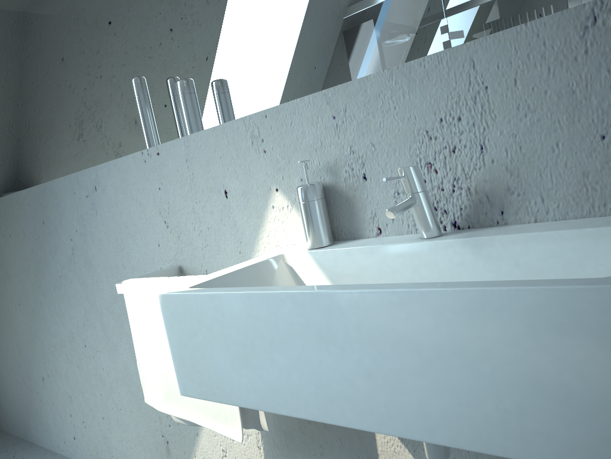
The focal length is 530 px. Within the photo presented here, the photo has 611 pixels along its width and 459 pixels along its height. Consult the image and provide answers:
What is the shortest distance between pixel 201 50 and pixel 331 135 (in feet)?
1.97

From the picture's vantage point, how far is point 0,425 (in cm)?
296

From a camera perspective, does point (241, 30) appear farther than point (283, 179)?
Yes

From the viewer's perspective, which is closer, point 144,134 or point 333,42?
point 333,42

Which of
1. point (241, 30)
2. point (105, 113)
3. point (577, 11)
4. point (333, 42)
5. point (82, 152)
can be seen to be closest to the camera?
point (577, 11)

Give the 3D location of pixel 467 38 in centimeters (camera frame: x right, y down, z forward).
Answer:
(32, -38, 105)

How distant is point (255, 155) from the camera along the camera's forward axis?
1.31 m

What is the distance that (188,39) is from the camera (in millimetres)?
1552

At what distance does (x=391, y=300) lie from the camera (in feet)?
2.18

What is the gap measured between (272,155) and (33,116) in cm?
148

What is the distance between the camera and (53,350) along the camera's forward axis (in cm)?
231

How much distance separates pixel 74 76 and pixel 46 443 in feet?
5.83

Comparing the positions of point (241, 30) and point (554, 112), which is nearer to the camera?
point (554, 112)

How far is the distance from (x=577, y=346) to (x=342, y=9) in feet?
3.08

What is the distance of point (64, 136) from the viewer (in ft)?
6.94

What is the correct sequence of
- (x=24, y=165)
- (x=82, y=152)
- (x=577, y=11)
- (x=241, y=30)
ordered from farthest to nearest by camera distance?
(x=24, y=165) → (x=82, y=152) → (x=241, y=30) → (x=577, y=11)

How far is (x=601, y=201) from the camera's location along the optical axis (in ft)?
2.80

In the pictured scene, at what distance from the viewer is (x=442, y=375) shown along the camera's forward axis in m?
0.64

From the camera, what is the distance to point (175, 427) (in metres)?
1.81

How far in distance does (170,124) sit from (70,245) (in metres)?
0.70

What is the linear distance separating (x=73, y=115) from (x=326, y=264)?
140 centimetres

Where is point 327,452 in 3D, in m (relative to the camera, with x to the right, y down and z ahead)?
(0.06, 0.57, 1.37)

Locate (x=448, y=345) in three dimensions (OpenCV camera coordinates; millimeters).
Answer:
(169, 137, 627)
